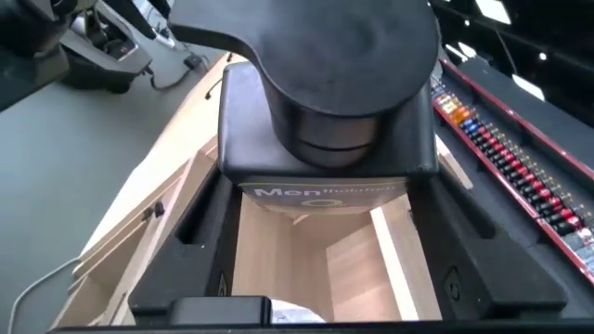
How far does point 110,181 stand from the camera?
1.354 m

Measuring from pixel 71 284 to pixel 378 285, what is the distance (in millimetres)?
1002

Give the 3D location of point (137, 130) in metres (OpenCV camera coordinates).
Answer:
(-0.888, -0.193, 1.675)

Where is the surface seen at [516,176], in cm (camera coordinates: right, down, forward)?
(166.9, 9.2, 227.2)

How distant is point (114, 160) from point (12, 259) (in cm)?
59.6

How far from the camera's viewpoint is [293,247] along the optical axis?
803 mm

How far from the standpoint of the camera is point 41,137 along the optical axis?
1.237 metres

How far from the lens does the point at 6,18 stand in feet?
1.312

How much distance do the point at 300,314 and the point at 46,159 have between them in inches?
49.62

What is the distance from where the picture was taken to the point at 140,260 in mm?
535

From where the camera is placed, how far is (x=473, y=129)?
2735mm

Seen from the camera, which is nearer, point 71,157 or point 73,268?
point 73,268

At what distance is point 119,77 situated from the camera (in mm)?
1550

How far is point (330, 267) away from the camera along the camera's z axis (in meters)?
0.857

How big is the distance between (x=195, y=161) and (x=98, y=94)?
1309 mm

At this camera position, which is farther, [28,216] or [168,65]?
[168,65]

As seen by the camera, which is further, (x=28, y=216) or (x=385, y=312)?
(x=28, y=216)

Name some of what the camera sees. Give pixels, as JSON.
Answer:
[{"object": "bottle", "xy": [324, 121]}]
